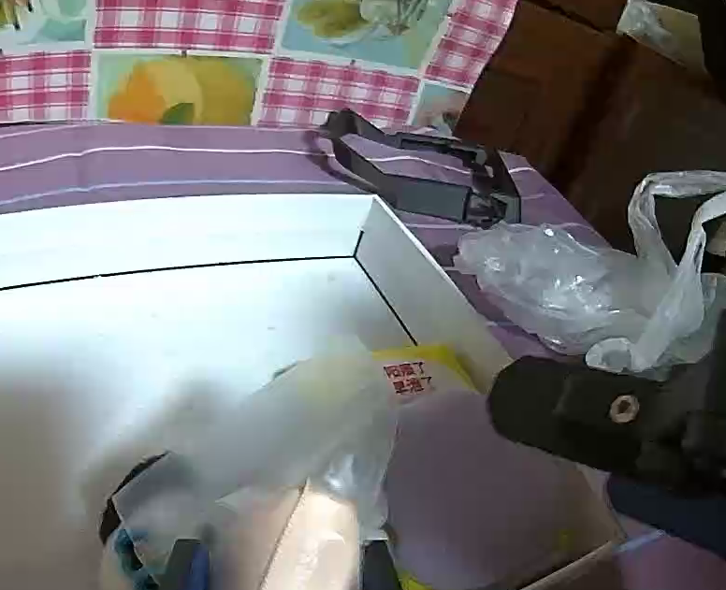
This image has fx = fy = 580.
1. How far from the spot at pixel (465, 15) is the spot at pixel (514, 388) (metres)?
0.37 m.
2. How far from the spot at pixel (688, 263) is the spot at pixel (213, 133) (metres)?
0.31 m.
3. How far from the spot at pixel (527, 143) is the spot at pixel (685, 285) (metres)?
0.32 m.
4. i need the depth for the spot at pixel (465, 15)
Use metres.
0.40 m.
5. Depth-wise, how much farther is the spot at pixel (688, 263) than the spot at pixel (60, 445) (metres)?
0.07 m.
